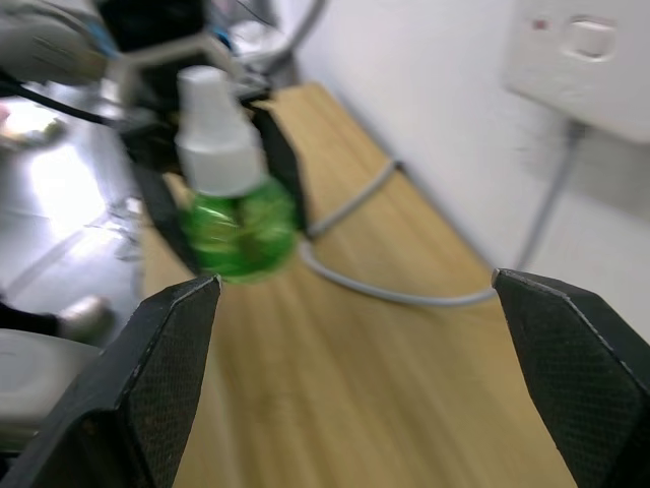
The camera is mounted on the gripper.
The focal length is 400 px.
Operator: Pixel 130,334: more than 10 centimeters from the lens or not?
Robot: no
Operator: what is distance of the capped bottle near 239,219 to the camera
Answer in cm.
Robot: 15.2 centimeters
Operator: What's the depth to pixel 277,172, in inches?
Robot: 7.1 inches
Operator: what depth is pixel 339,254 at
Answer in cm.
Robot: 38.1 centimeters
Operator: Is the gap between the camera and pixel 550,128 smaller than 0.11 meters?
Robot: no
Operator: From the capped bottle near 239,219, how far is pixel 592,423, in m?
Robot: 0.122 meters
